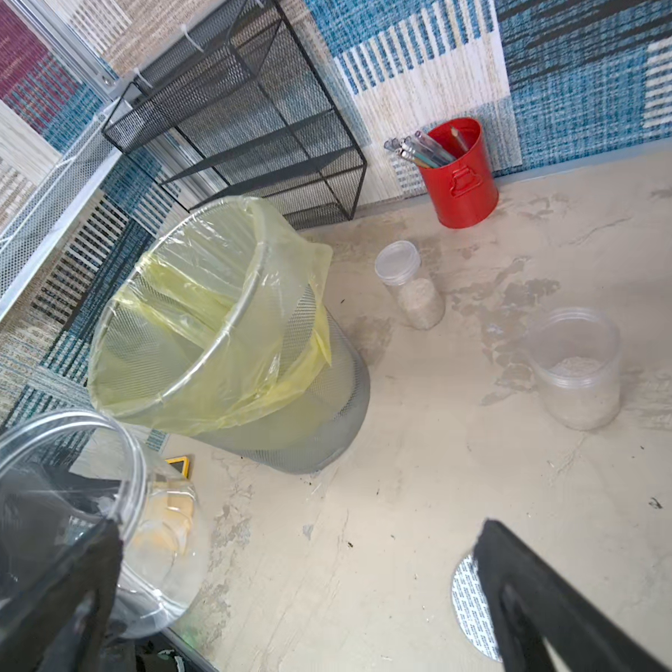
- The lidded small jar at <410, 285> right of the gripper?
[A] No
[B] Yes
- B
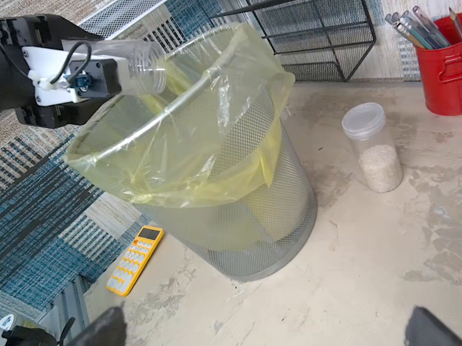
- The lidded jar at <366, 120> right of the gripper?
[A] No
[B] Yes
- B
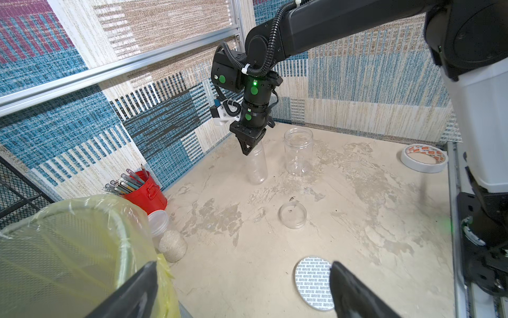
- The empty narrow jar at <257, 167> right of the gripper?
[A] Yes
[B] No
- A
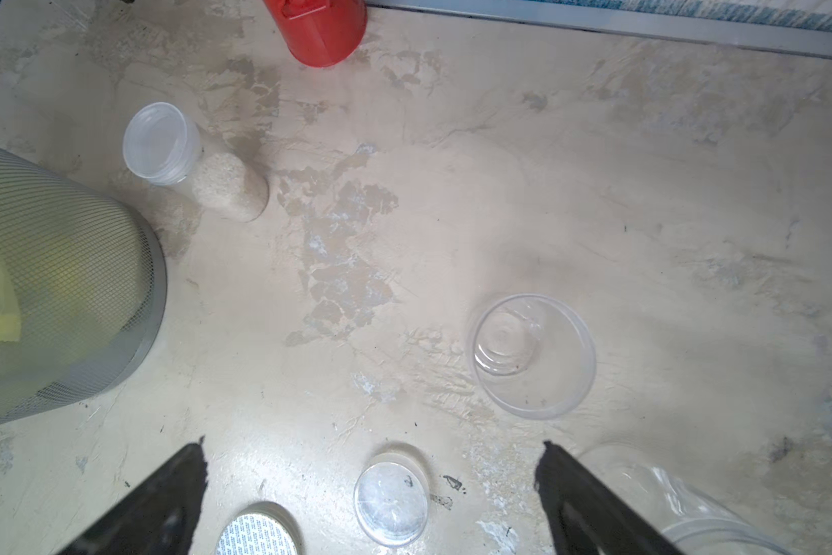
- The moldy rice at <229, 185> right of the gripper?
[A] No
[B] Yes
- A
